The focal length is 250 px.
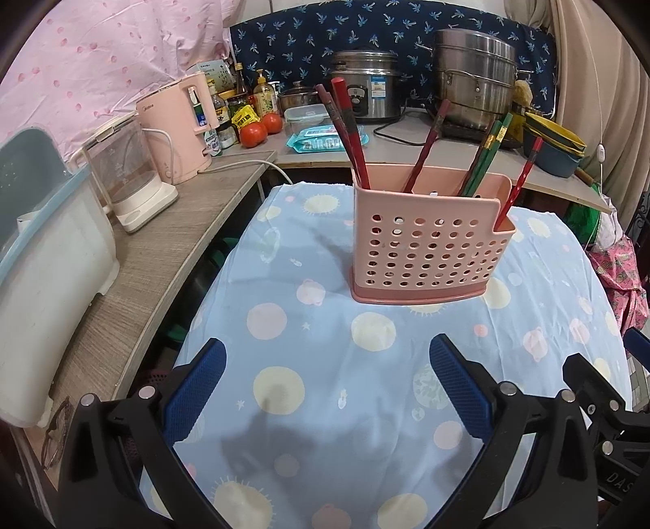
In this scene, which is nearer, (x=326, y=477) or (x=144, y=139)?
(x=326, y=477)

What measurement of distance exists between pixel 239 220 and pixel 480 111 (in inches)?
28.23

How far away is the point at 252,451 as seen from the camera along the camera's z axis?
7.11 inches

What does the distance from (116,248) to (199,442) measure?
0.387 m

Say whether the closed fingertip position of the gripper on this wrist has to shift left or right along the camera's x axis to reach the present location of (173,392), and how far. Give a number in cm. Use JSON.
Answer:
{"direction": "left", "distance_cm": 5.1}

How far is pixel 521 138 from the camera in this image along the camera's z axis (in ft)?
1.969

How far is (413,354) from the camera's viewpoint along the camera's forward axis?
0.786ft

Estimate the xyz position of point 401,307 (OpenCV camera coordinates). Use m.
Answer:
(0.090, 0.051, 0.282)

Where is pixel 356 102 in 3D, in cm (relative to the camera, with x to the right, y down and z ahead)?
(9.6, -50.0, 65.8)

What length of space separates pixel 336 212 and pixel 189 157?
379 mm

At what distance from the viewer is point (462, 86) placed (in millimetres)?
493

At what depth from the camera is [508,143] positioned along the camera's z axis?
551 millimetres

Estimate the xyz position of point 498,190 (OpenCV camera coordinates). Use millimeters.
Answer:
(206, -88, 237)

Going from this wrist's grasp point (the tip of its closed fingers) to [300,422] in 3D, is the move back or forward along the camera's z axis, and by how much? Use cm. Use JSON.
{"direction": "forward", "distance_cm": 7.2}

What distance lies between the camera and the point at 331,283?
31.2 centimetres

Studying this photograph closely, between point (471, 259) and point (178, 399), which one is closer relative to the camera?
point (178, 399)

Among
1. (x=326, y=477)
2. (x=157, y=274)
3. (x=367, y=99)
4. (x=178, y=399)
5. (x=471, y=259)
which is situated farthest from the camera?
(x=367, y=99)

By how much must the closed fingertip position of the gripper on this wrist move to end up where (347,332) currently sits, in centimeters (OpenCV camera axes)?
(2.4, 3.9, 13.4)

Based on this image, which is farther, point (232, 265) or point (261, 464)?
point (232, 265)

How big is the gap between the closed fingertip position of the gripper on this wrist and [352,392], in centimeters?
12.9

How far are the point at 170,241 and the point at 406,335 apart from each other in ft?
1.202

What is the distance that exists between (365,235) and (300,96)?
84.1 cm

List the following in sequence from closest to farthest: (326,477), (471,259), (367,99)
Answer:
1. (326,477)
2. (471,259)
3. (367,99)

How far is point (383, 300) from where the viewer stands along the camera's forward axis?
285 millimetres

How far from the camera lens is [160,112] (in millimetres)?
377

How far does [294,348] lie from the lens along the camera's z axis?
25.5 cm

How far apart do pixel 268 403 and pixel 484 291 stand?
29.3 cm
